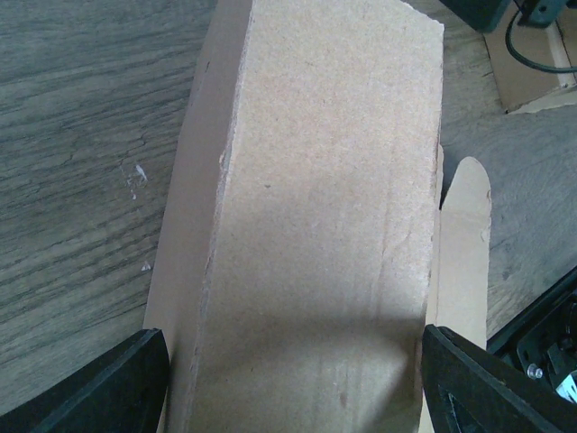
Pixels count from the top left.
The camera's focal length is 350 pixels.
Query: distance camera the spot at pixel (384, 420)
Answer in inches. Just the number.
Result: 3.3
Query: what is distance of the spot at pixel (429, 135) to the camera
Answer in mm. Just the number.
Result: 98
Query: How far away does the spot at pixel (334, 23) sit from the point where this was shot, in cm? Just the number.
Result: 9.0
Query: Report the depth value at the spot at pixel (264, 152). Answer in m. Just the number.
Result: 0.080
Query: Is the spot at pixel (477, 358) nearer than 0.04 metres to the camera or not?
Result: no
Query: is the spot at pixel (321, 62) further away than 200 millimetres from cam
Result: no
